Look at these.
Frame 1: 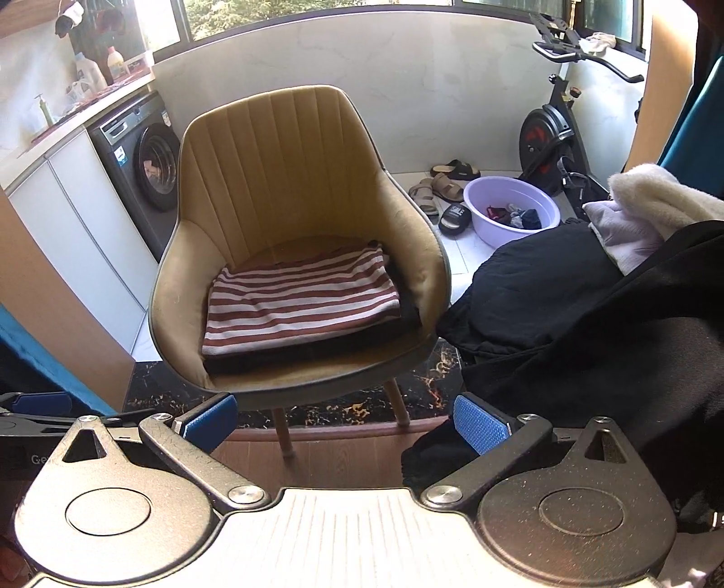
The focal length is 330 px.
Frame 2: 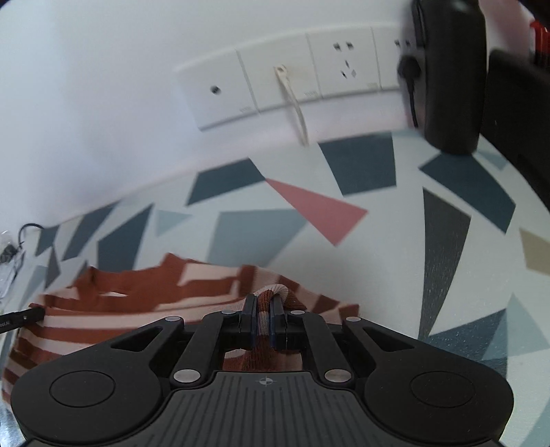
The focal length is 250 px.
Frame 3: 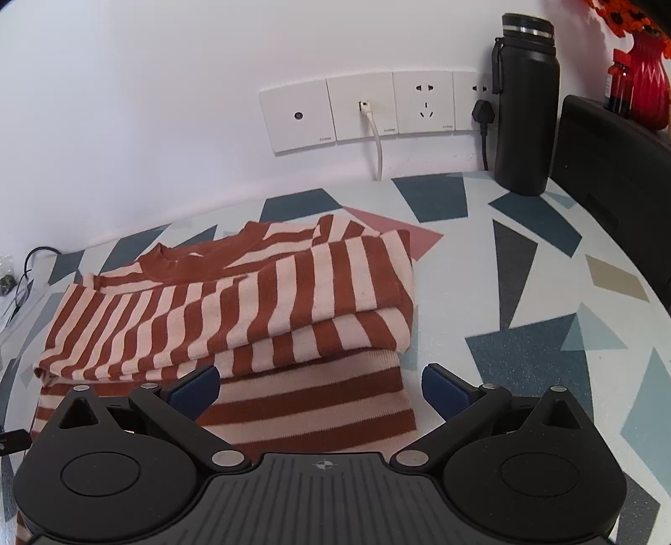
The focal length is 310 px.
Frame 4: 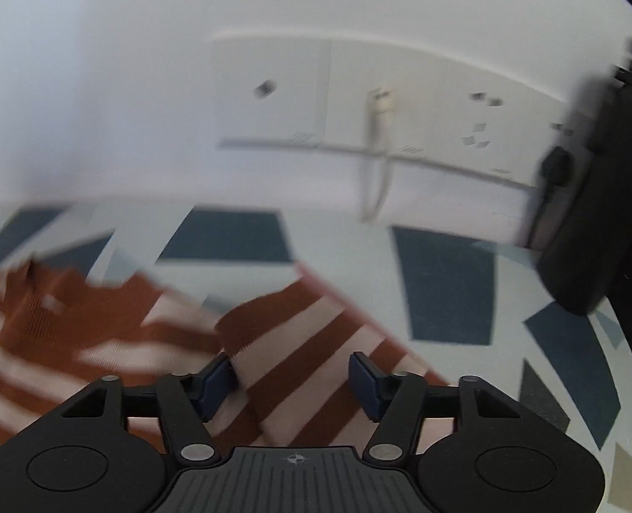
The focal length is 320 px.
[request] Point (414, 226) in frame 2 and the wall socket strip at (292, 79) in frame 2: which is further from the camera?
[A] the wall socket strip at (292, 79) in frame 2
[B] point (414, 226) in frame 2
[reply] A
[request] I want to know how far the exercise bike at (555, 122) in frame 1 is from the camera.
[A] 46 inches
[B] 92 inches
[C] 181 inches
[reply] A
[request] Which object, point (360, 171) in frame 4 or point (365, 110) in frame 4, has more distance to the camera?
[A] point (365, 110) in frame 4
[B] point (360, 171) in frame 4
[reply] B
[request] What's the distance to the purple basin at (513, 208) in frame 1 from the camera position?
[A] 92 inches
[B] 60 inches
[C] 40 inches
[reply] B
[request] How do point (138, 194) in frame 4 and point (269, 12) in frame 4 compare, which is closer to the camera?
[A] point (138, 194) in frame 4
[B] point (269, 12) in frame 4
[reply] B
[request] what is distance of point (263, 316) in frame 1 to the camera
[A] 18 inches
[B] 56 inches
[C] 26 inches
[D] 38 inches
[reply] C
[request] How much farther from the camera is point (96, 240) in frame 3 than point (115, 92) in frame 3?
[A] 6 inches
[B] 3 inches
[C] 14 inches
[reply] A
